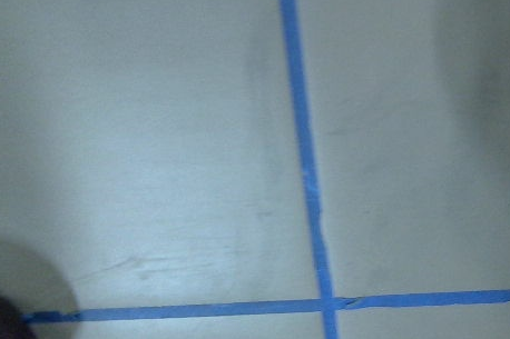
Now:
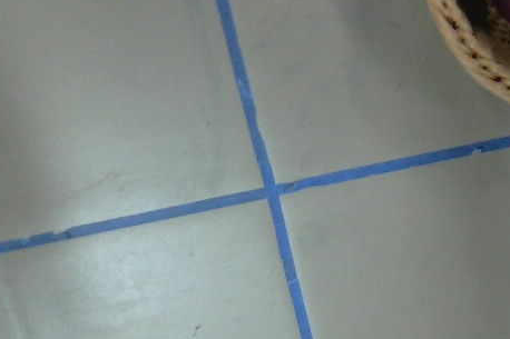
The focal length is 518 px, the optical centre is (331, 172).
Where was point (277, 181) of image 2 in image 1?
[337, 294]
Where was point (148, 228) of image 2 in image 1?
[172, 324]
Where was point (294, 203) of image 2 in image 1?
[353, 322]
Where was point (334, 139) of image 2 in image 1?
[416, 256]
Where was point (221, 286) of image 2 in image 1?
out of view
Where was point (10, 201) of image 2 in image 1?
[11, 272]
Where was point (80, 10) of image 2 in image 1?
[111, 59]
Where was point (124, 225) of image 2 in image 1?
[143, 316]
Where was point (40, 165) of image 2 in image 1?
[49, 236]
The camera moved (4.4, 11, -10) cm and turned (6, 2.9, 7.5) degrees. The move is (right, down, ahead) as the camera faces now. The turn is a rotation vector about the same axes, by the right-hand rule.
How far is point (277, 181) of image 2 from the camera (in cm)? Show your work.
Same point in image 1: (337, 294)
Lens distortion: small
Without the rotation = (337, 294) rotated by (-6, -2.9, -7.5) degrees = (331, 353)
Parallax in y = 353 - 181 = 172 px
Pixels from centre = 353 - 172 = 181 px
Depth = (focal length * move down - pixels from centre * move ahead) / parallax = (518 * 11 - 181 * (-10)) / 172 = (5698 - (-1810)) / 172 = 7508 / 172 = 43.7 cm
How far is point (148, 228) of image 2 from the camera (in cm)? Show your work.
Same point in image 1: (172, 324)
Lens distortion: small
Without the rotation = (172, 324) rotated by (-6, -2.9, -7.5) degrees = (162, 411)
Parallax in y = 411 - 228 = 183 px
Pixels from centre = 411 - 172 = 239 px
Depth = (focal length * move down - pixels from centre * move ahead) / parallax = (518 * 11 - 239 * (-10)) / 183 = (5698 - (-2390)) / 183 = 8088 / 183 = 44.2 cm
